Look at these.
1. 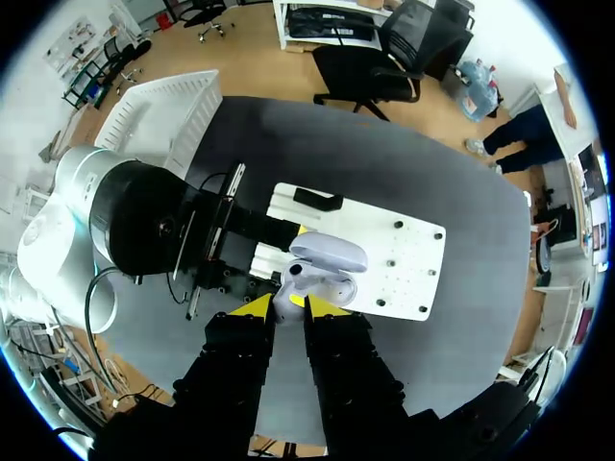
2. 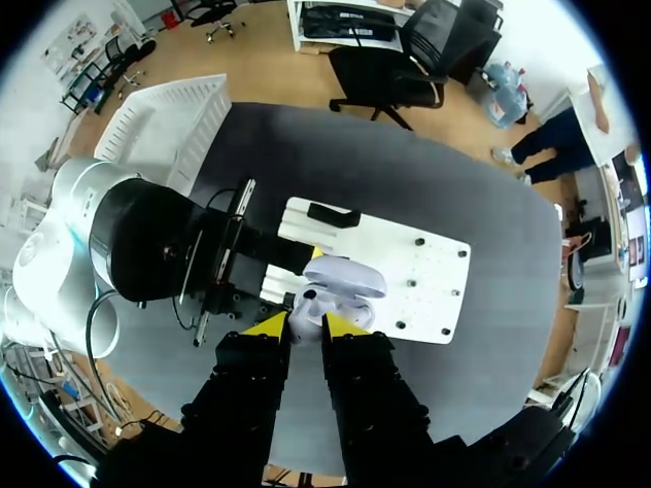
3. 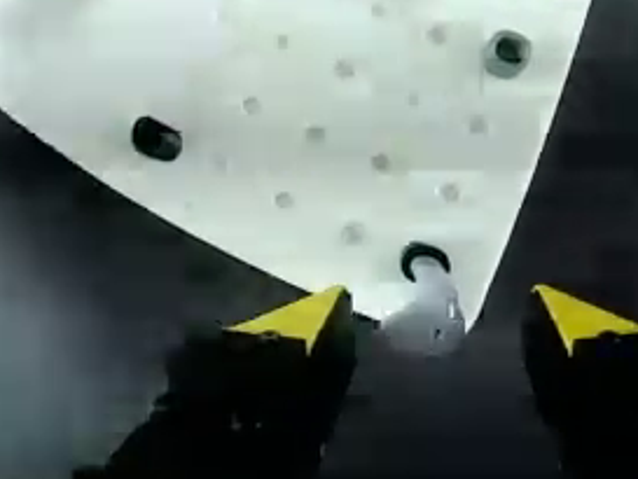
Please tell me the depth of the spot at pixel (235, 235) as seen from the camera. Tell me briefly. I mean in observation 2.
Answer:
The depth of the spot at pixel (235, 235) is 13.7 centimetres.
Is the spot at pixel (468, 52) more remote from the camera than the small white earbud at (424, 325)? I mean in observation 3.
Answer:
Yes.
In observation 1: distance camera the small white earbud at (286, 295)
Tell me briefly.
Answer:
In camera coordinates, the small white earbud at (286, 295) has a depth of 10.9 centimetres.
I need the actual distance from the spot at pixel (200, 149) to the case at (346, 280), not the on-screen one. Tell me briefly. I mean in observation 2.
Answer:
The spot at pixel (200, 149) and the case at (346, 280) are 34.9 centimetres apart.
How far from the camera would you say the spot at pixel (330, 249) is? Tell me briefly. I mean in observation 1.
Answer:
Relative to the camera, the spot at pixel (330, 249) sits at a depth of 11.1 centimetres.
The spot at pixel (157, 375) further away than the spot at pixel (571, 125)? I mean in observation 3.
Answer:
Yes.
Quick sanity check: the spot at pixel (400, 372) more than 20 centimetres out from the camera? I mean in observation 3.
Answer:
No.
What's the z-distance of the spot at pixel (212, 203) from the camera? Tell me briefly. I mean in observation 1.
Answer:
The spot at pixel (212, 203) has a depth from the camera of 14.0 centimetres.
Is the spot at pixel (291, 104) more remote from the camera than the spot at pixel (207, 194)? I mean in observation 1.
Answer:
Yes.
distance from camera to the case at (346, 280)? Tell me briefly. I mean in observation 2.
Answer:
The case at (346, 280) sits 11.3 centimetres from the camera.
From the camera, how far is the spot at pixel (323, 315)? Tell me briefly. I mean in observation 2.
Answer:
Seen from the camera, the spot at pixel (323, 315) lies at a depth of 10.8 centimetres.
